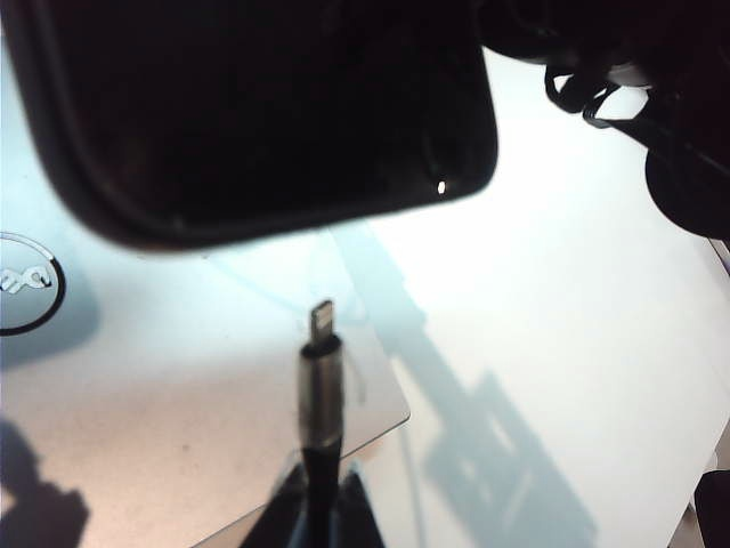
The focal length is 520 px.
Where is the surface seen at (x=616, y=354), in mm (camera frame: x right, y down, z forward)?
(233, 76, 501)

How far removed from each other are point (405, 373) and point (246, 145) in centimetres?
26.9

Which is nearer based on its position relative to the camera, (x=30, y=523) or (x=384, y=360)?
(x=30, y=523)

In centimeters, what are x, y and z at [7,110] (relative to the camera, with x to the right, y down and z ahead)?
(-15.1, -6.8, 21.2)

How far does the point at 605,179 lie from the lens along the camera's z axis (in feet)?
2.320

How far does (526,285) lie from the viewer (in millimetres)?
453

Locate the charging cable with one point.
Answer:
(322, 388)

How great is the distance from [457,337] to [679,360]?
0.372 metres

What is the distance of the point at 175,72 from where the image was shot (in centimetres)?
5.6

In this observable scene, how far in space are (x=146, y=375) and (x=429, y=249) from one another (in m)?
0.234

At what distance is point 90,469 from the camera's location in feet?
0.583

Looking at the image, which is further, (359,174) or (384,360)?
(384,360)

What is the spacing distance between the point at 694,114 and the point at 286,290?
0.613ft

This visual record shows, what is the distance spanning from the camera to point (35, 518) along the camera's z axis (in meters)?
0.162

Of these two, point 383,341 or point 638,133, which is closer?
point 638,133

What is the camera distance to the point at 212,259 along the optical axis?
0.243 metres

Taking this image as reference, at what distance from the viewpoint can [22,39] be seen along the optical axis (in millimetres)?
48

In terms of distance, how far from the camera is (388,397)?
0.278m
